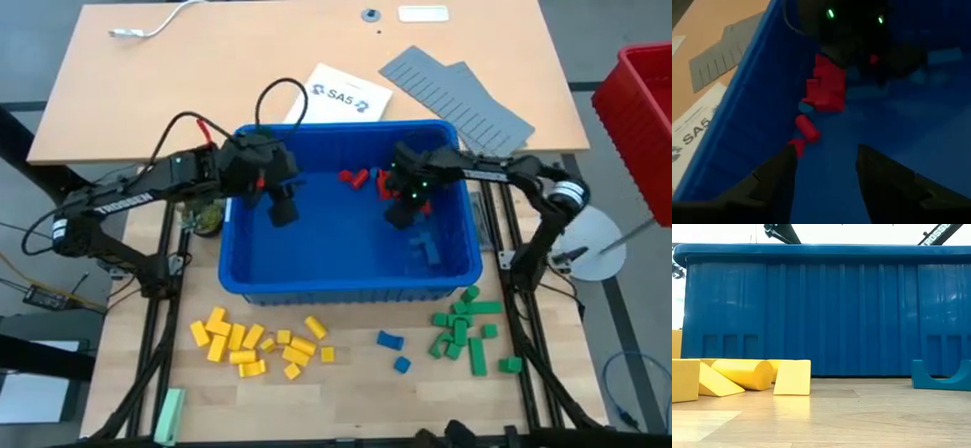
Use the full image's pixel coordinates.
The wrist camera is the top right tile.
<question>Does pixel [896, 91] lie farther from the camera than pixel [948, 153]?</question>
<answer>Yes.</answer>
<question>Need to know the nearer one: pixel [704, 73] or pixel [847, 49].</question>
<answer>The closer one is pixel [847, 49].</answer>
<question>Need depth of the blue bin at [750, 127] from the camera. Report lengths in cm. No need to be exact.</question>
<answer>37 cm or so.</answer>
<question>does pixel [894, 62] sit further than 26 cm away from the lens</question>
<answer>Yes.</answer>
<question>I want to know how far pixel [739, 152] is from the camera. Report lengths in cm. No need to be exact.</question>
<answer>Somewhere near 35 cm.</answer>
